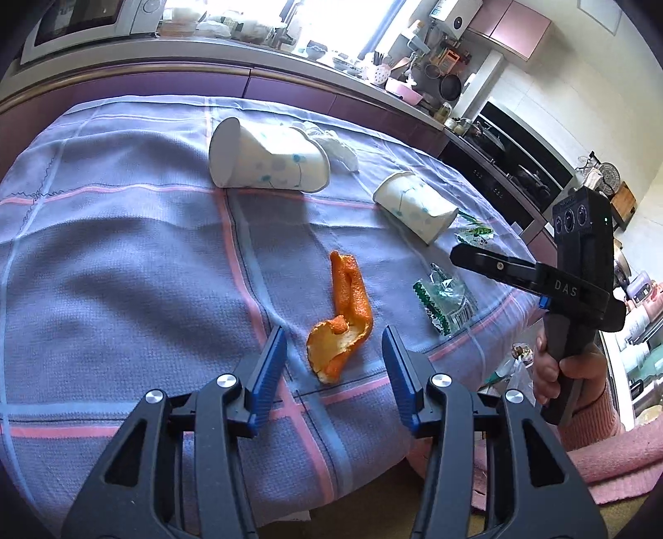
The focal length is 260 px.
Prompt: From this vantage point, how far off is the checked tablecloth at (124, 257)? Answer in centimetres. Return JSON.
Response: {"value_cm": 9.5}

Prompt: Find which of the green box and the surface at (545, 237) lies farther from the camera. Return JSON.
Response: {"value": null}

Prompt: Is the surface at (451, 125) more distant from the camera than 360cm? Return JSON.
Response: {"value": false}

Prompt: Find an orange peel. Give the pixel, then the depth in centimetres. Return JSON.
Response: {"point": [344, 315], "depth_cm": 13.6}

